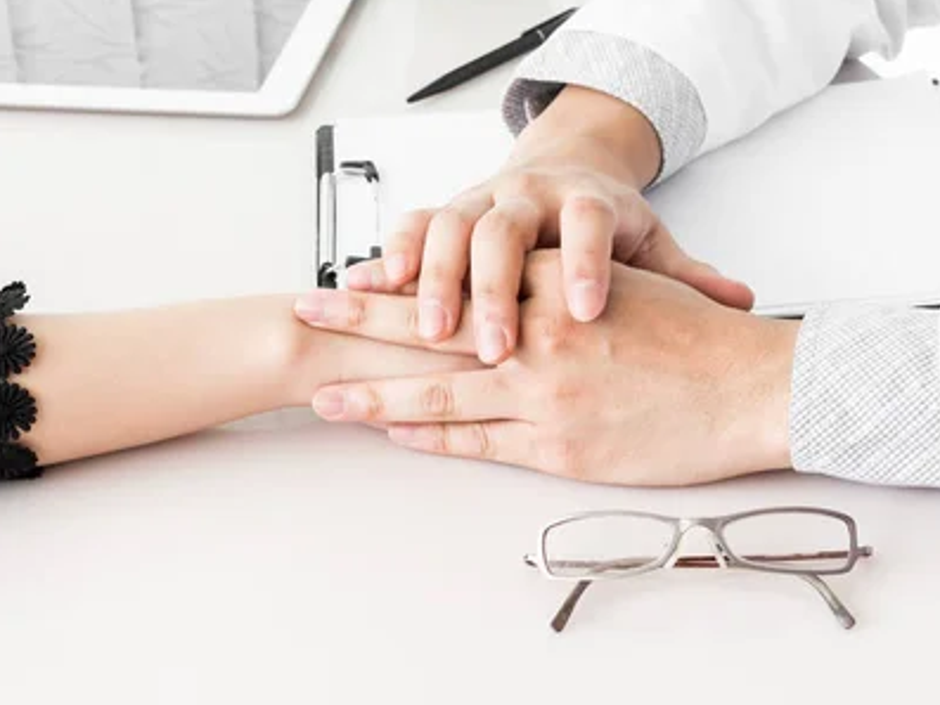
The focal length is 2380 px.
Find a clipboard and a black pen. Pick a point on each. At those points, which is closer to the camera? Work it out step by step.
Clipboard: at (742, 197), depth ~ 109.0 cm
Black pen: at (493, 57), depth ~ 121.3 cm
Depths: 109.0 < 121.3
Answer: clipboard
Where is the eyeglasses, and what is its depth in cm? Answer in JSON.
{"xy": [730, 550], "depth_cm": 89.4}
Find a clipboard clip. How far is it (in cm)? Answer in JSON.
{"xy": [332, 218], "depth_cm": 106.7}
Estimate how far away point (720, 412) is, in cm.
94.7
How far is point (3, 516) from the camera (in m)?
0.917
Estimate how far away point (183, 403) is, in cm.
94.8
